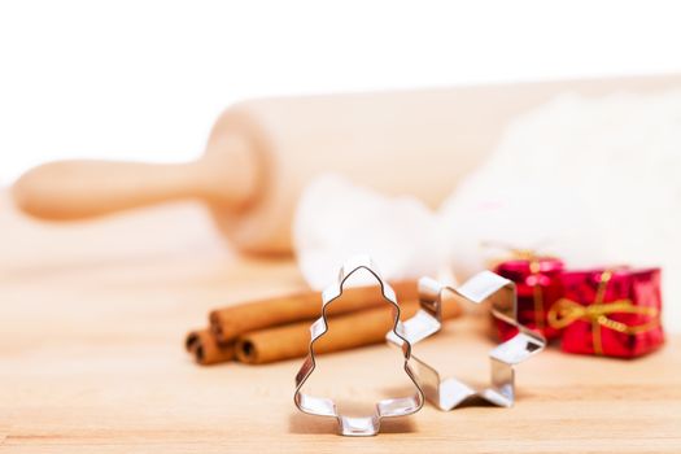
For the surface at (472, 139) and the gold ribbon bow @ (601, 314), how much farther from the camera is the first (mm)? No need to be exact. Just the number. 238
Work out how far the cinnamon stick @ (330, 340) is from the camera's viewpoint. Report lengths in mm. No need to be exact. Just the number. 458
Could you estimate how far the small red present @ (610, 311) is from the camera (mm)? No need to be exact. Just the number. 436
